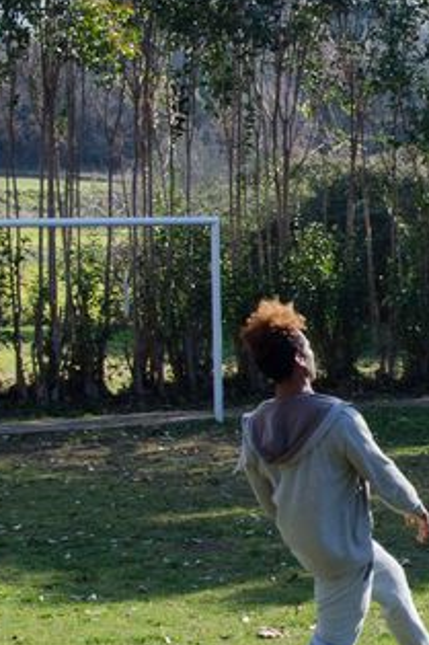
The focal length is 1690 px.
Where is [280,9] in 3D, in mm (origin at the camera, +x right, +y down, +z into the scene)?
(692, -3291, 17983)

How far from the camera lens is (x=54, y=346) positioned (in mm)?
17059

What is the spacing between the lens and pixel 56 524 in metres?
11.3

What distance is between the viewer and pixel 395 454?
14.2m

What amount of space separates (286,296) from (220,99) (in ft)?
7.30

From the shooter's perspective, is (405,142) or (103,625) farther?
(405,142)

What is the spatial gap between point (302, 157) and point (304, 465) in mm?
12724

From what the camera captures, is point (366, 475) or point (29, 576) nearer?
point (366, 475)

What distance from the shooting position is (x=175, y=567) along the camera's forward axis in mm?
9898

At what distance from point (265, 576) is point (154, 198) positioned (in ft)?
29.3

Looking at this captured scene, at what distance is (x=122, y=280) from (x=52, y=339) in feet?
3.42

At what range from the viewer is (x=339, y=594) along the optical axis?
6081 millimetres

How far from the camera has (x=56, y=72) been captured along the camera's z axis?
1697 centimetres

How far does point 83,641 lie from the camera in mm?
7993

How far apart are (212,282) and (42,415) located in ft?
7.04

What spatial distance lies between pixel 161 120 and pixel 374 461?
12.4 meters

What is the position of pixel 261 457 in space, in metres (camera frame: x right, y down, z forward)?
(0.17, 0.48, 5.98)

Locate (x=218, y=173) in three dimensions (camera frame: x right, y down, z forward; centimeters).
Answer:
(4, -161, 1841)

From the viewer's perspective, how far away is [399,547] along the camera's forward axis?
10.5m

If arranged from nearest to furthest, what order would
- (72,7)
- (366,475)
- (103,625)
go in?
(366,475) < (103,625) < (72,7)

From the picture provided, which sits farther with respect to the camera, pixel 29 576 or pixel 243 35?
pixel 243 35

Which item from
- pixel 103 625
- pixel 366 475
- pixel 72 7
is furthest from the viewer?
pixel 72 7

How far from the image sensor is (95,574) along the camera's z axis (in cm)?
973
